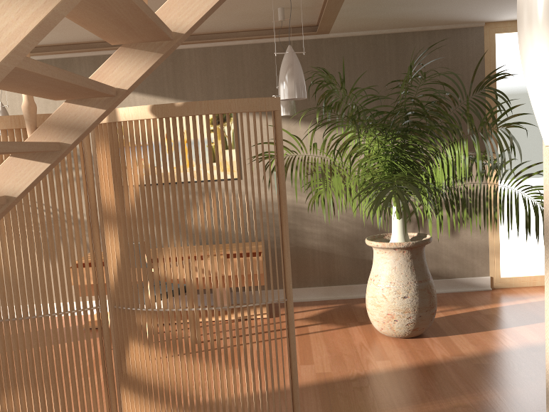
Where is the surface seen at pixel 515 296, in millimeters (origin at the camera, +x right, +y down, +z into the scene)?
(2117, 796, 5570)

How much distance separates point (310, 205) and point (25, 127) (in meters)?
3.68

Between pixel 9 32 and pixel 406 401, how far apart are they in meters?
2.96

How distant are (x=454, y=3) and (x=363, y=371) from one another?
2.74 meters

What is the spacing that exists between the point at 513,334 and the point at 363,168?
62.9 inches

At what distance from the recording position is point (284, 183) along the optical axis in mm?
2416

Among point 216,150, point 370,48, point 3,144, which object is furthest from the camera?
point 370,48

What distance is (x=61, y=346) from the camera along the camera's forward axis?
2.48 metres

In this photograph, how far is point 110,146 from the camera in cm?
242

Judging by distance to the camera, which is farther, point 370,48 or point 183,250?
point 370,48

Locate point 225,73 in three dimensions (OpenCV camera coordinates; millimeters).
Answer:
(-445, -1189, 5705)

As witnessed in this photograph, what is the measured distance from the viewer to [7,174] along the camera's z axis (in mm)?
2179

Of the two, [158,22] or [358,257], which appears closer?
[158,22]

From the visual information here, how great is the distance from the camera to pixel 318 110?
403 centimetres

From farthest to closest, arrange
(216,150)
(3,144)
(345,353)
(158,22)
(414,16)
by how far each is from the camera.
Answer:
(414,16), (345,353), (216,150), (158,22), (3,144)

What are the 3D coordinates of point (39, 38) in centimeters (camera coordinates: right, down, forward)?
(-47, -34, 127)

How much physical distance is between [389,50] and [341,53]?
1.39 feet

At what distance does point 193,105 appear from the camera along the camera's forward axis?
2.31 metres

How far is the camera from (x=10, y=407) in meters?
2.45

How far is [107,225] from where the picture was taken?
2495 millimetres

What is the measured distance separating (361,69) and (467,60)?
938 mm

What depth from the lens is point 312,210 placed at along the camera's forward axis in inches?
229
